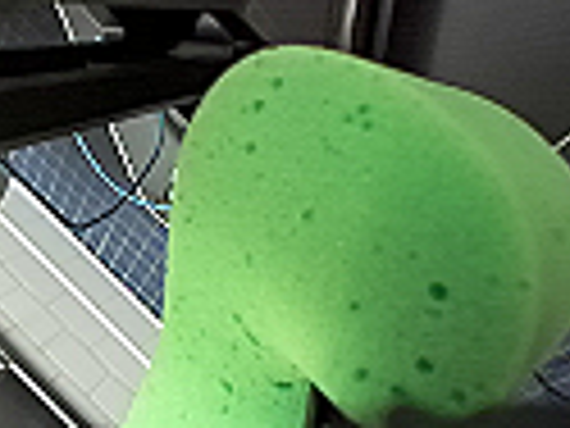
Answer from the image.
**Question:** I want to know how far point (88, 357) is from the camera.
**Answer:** I'd say 968 millimetres.

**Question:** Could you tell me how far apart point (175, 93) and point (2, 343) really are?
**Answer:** About 982 millimetres, straight-line.

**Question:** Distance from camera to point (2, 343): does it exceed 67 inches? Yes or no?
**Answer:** No

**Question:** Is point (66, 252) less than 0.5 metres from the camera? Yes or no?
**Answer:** No

